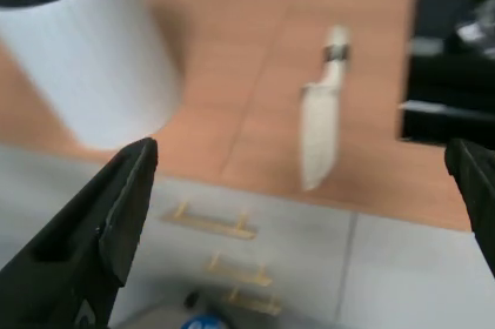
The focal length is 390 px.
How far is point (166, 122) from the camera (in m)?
0.494
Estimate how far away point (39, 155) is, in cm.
50.2
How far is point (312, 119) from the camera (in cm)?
46.4
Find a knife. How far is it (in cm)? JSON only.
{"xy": [321, 111], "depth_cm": 46.6}
